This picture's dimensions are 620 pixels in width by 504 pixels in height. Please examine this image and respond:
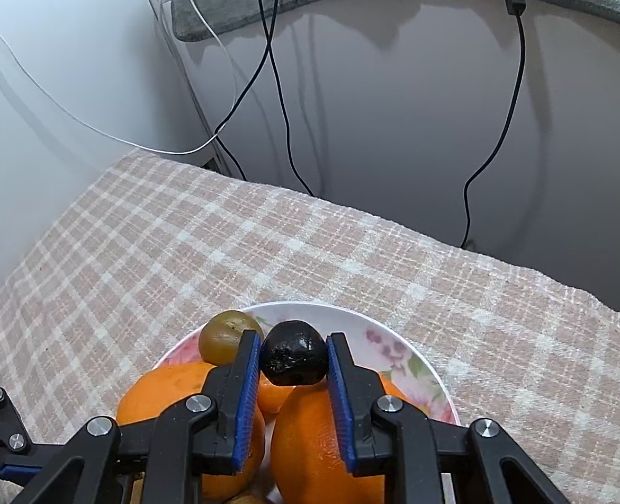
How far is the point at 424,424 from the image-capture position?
0.070 metres

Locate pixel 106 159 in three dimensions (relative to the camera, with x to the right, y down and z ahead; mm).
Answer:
(-312, -147, 420)

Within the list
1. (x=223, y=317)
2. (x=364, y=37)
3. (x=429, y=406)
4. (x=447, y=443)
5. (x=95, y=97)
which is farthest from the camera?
(x=95, y=97)

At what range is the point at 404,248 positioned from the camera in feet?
0.748

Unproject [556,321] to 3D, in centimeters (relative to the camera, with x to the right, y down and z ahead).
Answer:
(16.3, 4.4, 16.6)

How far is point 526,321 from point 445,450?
15.1cm

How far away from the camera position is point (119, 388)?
195 mm

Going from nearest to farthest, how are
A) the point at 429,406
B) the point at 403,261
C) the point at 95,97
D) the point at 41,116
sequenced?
1. the point at 429,406
2. the point at 403,261
3. the point at 41,116
4. the point at 95,97

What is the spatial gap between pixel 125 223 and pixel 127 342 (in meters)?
0.153

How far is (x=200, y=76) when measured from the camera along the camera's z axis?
459 millimetres

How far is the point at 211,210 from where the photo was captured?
29.3 centimetres

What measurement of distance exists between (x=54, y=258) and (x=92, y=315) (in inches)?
5.71

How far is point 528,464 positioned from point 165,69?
600mm

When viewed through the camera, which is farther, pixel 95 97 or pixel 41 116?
pixel 95 97

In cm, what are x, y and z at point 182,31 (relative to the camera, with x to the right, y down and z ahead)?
(-18.0, -32.7, 37.1)

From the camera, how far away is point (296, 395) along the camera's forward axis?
12.5cm

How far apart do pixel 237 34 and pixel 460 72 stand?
0.936 feet

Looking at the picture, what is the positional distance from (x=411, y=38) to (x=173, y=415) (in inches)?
13.13

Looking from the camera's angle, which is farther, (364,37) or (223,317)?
(364,37)

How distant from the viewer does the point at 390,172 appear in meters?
0.404

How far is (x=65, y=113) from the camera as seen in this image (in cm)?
33.4

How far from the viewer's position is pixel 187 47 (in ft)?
1.374

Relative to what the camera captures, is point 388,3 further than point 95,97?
No
